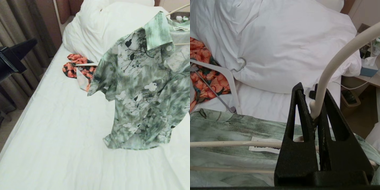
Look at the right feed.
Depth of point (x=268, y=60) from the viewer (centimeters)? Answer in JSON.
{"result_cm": 87.0}
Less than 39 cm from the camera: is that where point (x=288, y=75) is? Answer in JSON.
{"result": false}
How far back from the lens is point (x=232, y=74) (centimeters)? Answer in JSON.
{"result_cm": 91.6}
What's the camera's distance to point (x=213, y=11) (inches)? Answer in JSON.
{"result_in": 38.7}
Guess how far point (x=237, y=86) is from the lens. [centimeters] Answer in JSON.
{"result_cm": 96.0}
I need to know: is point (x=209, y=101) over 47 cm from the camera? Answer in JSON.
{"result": true}
